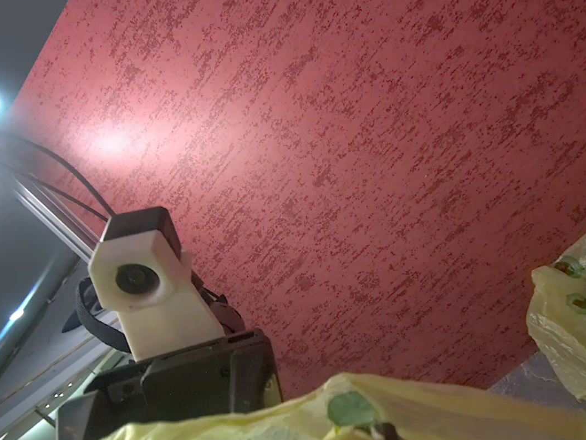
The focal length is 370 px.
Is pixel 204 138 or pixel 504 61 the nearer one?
pixel 504 61

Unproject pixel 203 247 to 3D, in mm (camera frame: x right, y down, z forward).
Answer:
(-160, 49, 745)

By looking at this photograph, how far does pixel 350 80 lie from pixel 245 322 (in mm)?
463

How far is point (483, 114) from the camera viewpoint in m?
0.545

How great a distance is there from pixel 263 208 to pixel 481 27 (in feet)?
1.457

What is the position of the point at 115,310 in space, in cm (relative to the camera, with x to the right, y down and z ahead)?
(-8.9, 4.4, 21.2)

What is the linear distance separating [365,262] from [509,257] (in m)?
0.249

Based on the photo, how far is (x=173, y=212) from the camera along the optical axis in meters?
0.745

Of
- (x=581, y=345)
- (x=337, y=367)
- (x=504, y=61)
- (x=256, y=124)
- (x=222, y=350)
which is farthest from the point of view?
(x=337, y=367)

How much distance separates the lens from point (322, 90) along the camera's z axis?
613 mm

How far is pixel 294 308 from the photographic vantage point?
72.0 centimetres

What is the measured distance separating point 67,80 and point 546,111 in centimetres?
80.1

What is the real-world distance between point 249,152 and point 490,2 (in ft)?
1.424

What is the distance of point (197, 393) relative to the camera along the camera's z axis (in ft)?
0.746

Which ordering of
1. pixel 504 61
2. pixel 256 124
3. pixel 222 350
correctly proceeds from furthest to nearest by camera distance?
pixel 256 124 > pixel 504 61 > pixel 222 350

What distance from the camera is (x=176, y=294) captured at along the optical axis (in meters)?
0.215

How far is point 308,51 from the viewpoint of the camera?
606 mm

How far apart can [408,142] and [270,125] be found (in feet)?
0.761

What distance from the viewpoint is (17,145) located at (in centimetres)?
80.3

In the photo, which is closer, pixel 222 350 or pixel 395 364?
pixel 222 350

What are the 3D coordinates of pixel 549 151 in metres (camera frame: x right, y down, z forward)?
(0.401, -0.102, 0.526)

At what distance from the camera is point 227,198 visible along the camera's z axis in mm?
707

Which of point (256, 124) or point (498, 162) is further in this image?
point (256, 124)
